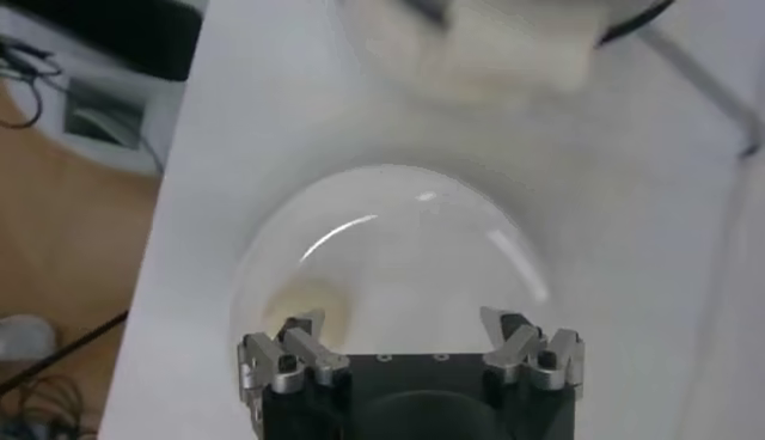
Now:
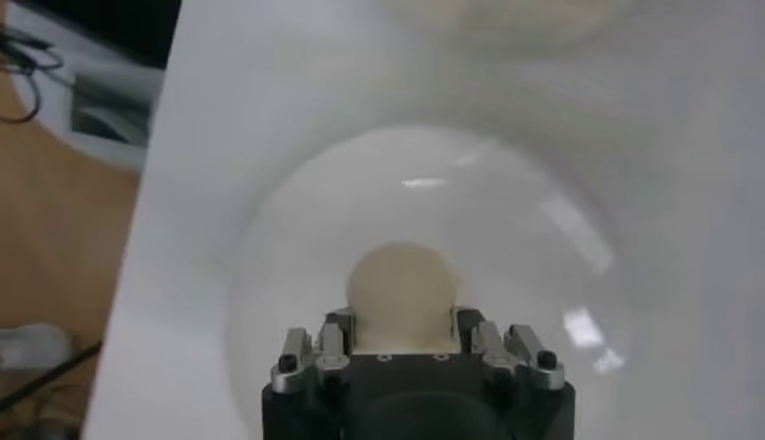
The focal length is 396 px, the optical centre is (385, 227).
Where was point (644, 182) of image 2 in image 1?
[574, 215]
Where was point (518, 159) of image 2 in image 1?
[472, 196]
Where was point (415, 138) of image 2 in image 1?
[390, 176]
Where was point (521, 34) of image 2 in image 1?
[479, 92]
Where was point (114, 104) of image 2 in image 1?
[107, 108]
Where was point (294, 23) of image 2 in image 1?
[292, 75]
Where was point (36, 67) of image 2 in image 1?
[37, 75]
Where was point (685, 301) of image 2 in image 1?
[602, 311]
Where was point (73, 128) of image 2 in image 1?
[66, 130]
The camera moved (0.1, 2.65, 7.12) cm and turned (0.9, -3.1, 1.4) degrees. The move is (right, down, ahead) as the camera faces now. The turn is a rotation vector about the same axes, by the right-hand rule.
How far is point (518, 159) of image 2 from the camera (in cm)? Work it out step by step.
Match in image 1: (472, 196)
Lens distortion: small
Corrected for the turn = (472, 196) rotated by (-0.9, 3.1, -1.4) degrees = (494, 199)
Parallax in y = 199 − 159 = 40 px
Pixels from centre = 199 − 227 = -28 px
Depth = (focal length × move down − pixels from centre × move ahead) ÷ parallax = (396 × 2.65 − (-28) × 7.12) ÷ 40 = (1049.4 − (-199.36)) ÷ 40 = 1248.76 ÷ 40 = 31.2 cm
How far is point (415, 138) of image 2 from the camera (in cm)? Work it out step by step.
Match in image 1: (390, 176)
Lens distortion: small
Corrected for the turn = (390, 176) rotated by (-0.9, 3.1, -1.4) degrees = (410, 182)
Parallax in y = 182 − 138 = 44 px
Pixels from centre = 182 − 227 = -45 px
Depth = (focal length × move down − pixels from centre × move ahead) ÷ parallax = (396 × 2.65 − (-45) × 7.12) ÷ 44 = (1049.4 − (-320.4)) ÷ 44 = 1369.8 ÷ 44 = 31.1 cm
